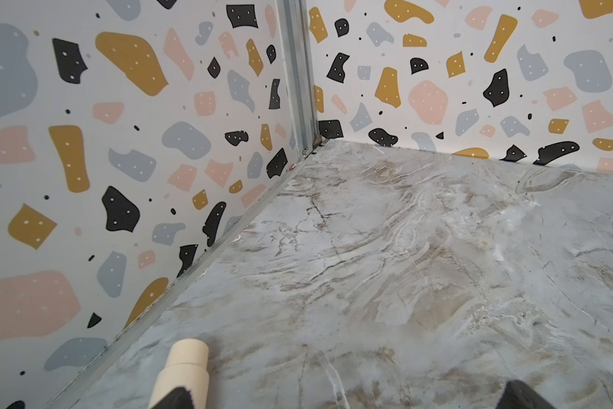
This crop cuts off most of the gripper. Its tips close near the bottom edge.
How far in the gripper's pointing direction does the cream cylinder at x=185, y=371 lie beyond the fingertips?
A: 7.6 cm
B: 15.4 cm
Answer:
A
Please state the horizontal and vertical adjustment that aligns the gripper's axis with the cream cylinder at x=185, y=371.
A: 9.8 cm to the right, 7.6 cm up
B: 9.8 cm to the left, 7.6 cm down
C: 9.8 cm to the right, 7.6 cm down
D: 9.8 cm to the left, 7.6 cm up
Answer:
B
